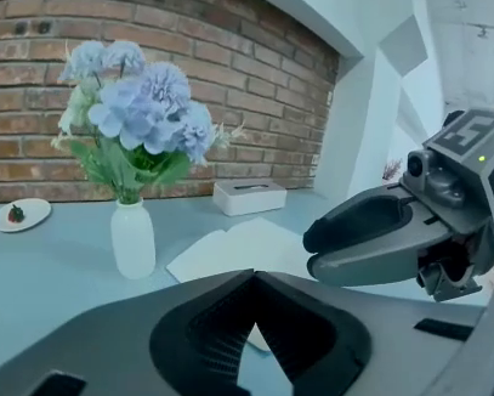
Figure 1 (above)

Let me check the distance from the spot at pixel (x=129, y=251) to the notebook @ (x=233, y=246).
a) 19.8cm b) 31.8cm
a) 19.8cm
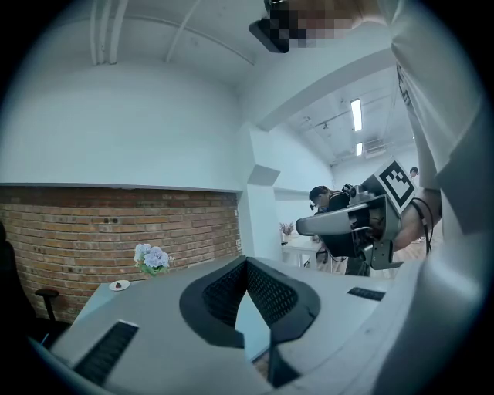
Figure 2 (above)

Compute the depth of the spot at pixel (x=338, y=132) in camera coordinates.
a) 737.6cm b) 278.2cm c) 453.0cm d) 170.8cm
b) 278.2cm
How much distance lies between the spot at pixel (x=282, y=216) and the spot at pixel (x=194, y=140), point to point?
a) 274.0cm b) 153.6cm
b) 153.6cm
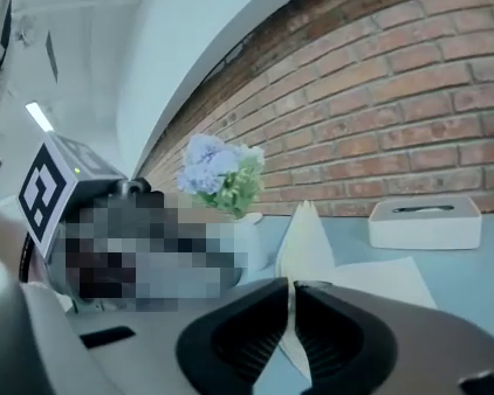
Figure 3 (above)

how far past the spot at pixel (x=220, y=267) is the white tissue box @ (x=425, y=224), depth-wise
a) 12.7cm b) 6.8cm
b) 6.8cm
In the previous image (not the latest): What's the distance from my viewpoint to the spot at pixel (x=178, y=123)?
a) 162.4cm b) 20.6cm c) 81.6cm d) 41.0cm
c) 81.6cm
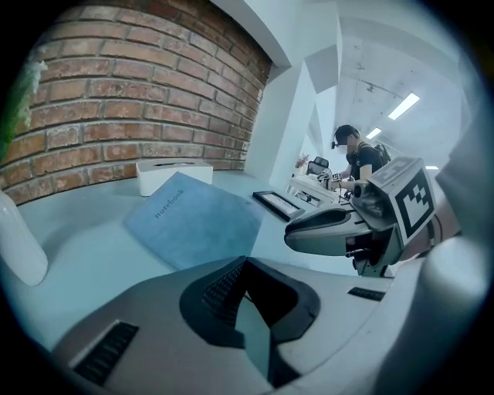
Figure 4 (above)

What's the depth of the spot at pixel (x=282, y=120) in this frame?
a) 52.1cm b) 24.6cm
a) 52.1cm
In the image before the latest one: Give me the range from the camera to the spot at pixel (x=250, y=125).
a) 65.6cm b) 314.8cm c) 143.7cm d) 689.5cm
a) 65.6cm
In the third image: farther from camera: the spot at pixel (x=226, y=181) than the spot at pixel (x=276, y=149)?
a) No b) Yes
a) No
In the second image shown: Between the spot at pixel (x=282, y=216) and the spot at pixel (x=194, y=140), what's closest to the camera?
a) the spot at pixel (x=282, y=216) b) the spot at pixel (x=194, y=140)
b) the spot at pixel (x=194, y=140)
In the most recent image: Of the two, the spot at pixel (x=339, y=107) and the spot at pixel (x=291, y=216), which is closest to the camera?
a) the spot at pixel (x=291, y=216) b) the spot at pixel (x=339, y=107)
a) the spot at pixel (x=291, y=216)
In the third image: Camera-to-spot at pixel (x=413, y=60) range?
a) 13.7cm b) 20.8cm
b) 20.8cm
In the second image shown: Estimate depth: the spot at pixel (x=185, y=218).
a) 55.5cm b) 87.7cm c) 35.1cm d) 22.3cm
b) 87.7cm
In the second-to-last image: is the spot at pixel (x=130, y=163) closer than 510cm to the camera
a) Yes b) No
a) Yes
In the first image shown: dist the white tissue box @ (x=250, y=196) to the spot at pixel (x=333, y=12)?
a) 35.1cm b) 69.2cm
b) 69.2cm
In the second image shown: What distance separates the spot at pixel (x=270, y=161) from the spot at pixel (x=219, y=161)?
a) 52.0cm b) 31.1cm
a) 52.0cm
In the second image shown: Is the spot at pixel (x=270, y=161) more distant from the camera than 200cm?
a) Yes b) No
b) No
